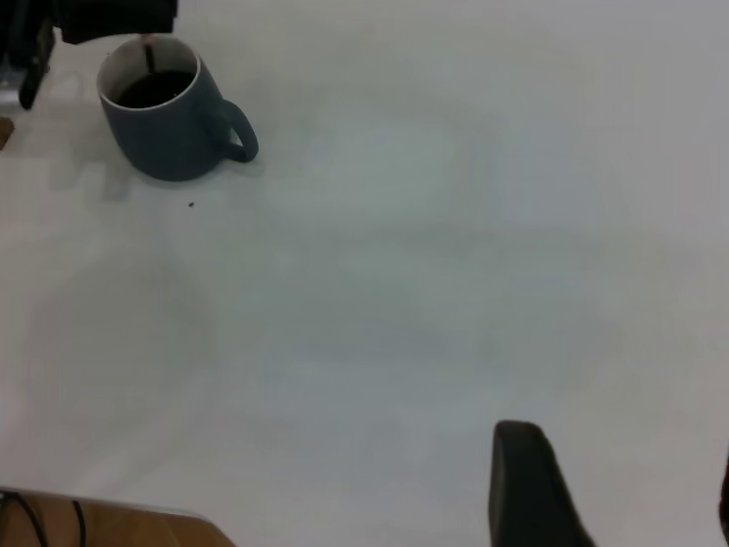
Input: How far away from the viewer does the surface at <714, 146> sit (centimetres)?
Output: 52.8 centimetres
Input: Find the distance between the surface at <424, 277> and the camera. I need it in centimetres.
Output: 48.2 centimetres
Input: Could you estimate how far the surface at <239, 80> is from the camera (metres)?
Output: 0.573 metres
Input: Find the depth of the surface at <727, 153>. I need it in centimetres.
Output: 52.4 centimetres
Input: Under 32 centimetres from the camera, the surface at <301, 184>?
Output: no
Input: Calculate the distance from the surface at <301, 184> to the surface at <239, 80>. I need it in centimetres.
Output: 11.9 centimetres
